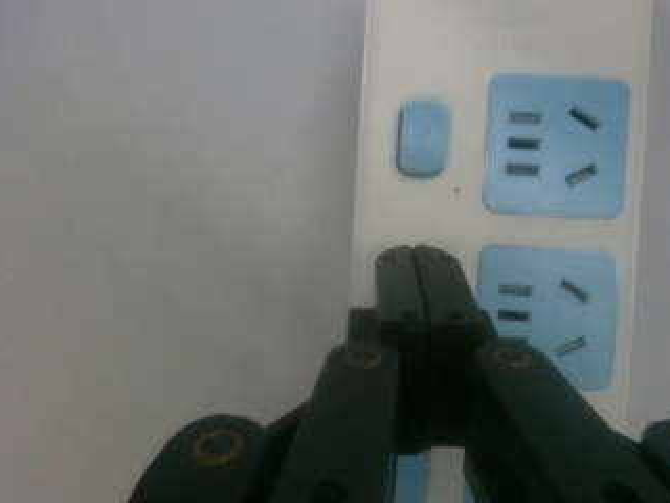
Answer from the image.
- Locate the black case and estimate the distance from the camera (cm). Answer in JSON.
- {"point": null, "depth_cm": null}
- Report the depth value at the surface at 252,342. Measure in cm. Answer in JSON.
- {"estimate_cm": 14.8}
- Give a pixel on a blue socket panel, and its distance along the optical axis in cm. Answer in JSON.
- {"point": [545, 317], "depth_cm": 10.8}
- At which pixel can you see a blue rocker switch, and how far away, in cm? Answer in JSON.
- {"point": [423, 137], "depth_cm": 11.0}
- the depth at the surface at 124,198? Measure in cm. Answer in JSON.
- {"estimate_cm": 15.2}
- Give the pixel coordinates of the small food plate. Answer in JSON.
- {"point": null}
